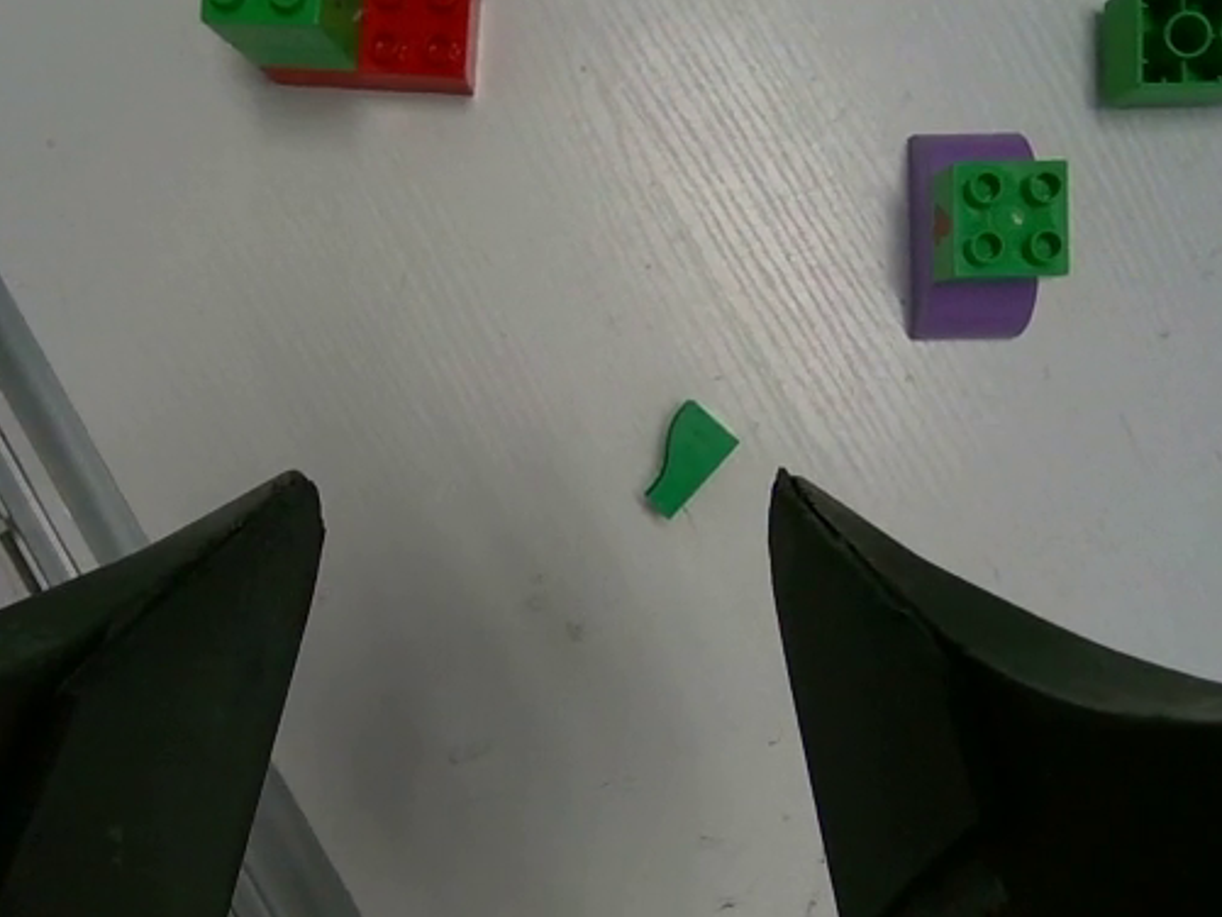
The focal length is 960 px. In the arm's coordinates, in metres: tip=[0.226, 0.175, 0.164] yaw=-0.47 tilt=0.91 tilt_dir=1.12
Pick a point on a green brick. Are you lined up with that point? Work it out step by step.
Green brick: pixel (1186, 40)
Spot straight below the gripper: (575, 453)
Offset right in the image: about 0.181 m
Offset up in the image: about 0.123 m
Image right, in the arm's axes = (cos(yaw), sin(yaw)) = (cos(-0.47), sin(-0.47)) = (0.892, -0.453)
Image up, in the arm's axes = (-sin(yaw), cos(yaw)) = (0.453, 0.892)
Move = offset right * image right + offset up * image up = 0.181 * (0.892, -0.453) + 0.123 * (0.453, 0.892) = (0.217, 0.028) m
Goal = tip + move = (0.226, 0.175) + (0.217, 0.028) = (0.443, 0.203) m
Length of the move = sqrt(0.217^2 + 0.028^2) = 0.219 m
Lined up (within 0.02 m)? 0.219 >= 0.02, so no
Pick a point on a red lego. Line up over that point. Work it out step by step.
Red lego: pixel (423, 10)
Spot straight below the gripper: (575, 453)
Offset right in the image: about -0.044 m
Offset up in the image: about 0.131 m
Image right, in the arm's axes = (cos(yaw), sin(yaw)) = (cos(-0.47), sin(-0.47)) = (0.892, -0.453)
Image up, in the arm's axes = (-sin(yaw), cos(yaw)) = (0.453, 0.892)
Move = offset right * image right + offset up * image up = -0.044 * (0.892, -0.453) + 0.131 * (0.453, 0.892) = (0.020, 0.137) m
Goal = tip + move = (0.226, 0.175) + (0.020, 0.137) = (0.246, 0.312) m
Length of the move = sqrt(0.020^2 + 0.137^2) = 0.138 m
Lined up to begin with (within 0.02 m)? 0.138 >= 0.02, so no
